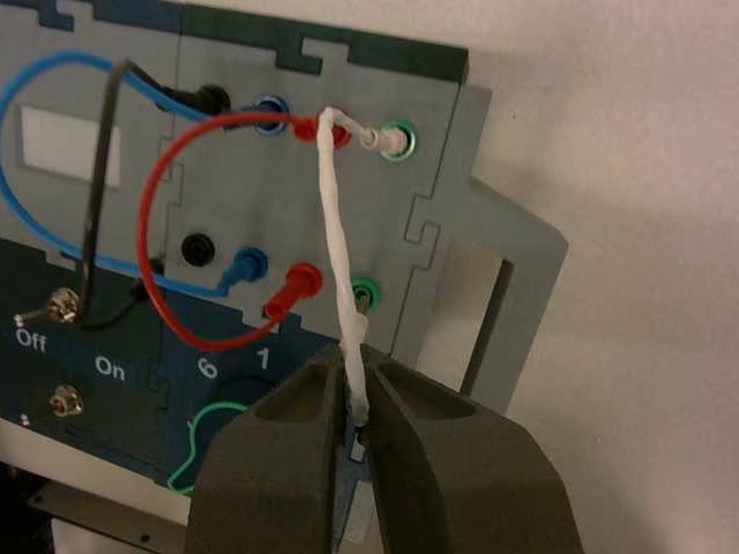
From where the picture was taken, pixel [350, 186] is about 17.5 cm away.
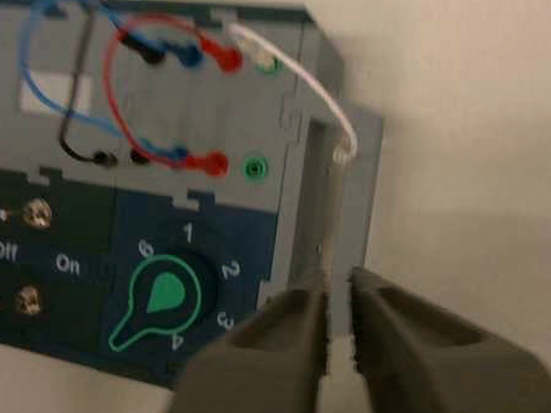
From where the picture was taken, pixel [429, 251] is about 33.9 cm away.
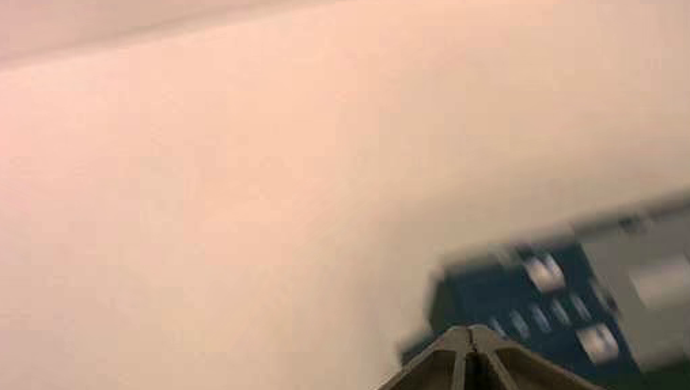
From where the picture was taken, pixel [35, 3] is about 57.5 cm away.
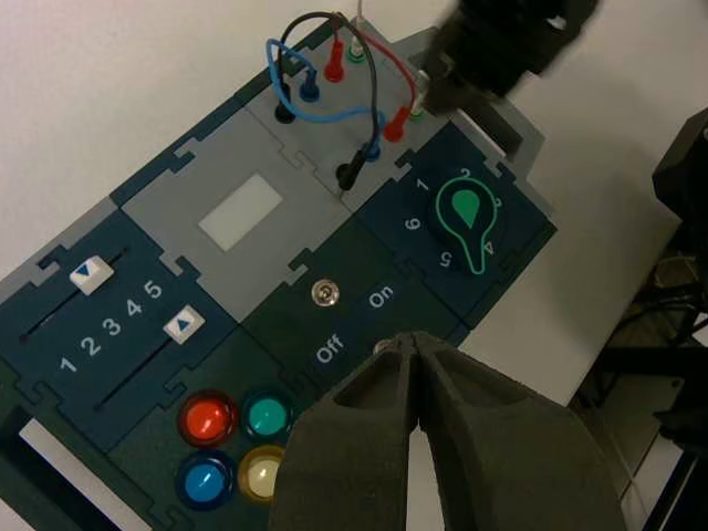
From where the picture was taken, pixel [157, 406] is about 28.0 cm away.
